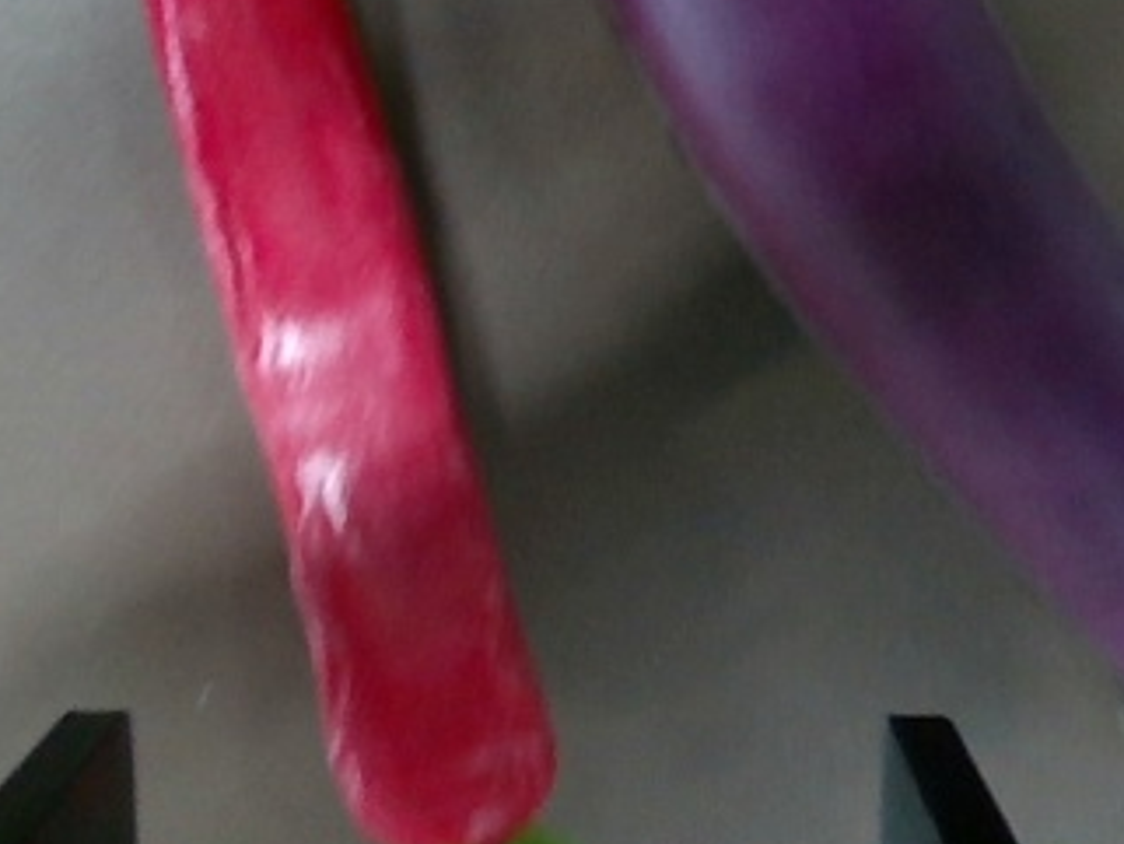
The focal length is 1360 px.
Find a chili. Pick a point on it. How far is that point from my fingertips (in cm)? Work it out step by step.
Where the fingertips would meet: at (510, 752), depth ≈ 16.4 cm
Chili: at (306, 225), depth ≈ 15.5 cm
Ahead = object depth - fingertip depth = 15.5 - 16.4 = -0.9 cm
Right of the fingertips ≈ -2.3 cm
Down from the fingertips ≈ -6.4 cm
Straight-line distance = sqrt(ahead^2 + right^2 + down^2) = sqrt((-0.9)^2 + (-2.3)^2 + (-6.4)^2) = 6.9 cm
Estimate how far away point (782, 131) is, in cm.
15.6
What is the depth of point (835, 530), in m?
0.202
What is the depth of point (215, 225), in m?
0.157
